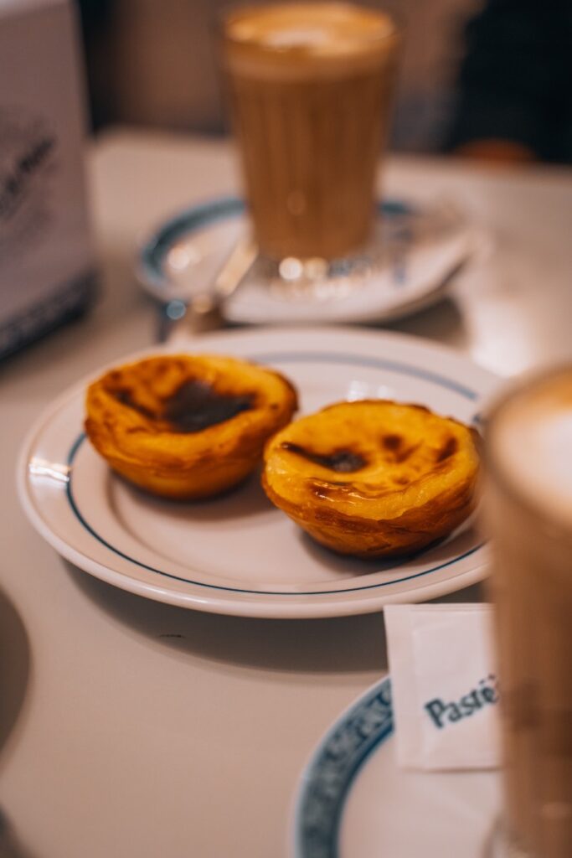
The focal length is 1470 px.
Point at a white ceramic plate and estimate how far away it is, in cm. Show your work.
Position in the image: (244, 520)
Endpoints: (45, 537), (474, 421)
Size in pixels = sqrt((474 - 45)^2 + (537 - 421)^2) = 444 px
Real size ≈ 15.8 cm
Distance from the camera = focal length * real size / size in pixels = 1470 * 15.8 / 444 = 52.3 cm
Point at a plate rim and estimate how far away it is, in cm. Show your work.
Position in the image: (243, 601)
Endpoints: (20, 498), (486, 549)
Size in pixels = sqrt((486 - 20)^2 + (549 - 498)^2) = 469 px
Real size ≈ 15.0 cm
Distance from the camera = focal length * real size / size in pixels = 1470 * 15.0 / 469 = 47.0 cm
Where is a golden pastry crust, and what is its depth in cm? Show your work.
Position in the image: (373, 475)
Endpoints: (264, 473), (476, 478)
Size in pixels = sqrt((476 - 264)^2 + (478 - 473)^2) = 212 px
Real size ≈ 7.2 cm
Distance from the camera = focal length * real size / size in pixels = 1470 * 7.2 / 212 = 49.9 cm
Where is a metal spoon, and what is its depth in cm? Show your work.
Position in the image: (207, 297)
Endpoints: (159, 342), (256, 245)
Size in pixels = sqrt((256 - 159)^2 + (342 - 245)^2) = 137 px
Real size ≈ 6.4 cm
Distance from the camera = focal length * real size / size in pixels = 1470 * 6.4 / 137 = 68.7 cm
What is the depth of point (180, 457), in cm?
52.1
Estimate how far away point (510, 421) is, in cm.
35.2
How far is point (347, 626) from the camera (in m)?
0.49
